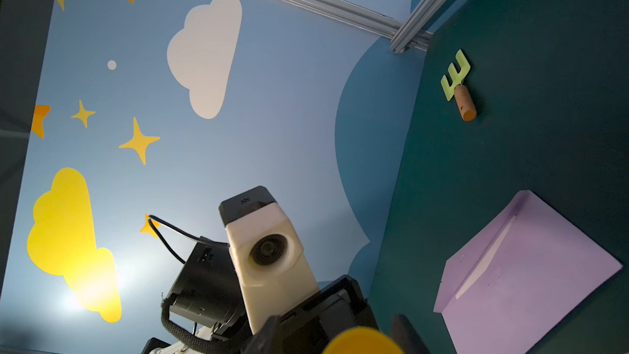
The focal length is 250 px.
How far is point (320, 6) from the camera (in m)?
0.632
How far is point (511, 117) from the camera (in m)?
0.347
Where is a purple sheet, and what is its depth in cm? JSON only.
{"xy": [547, 266], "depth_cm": 25.8}
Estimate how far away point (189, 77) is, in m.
0.621
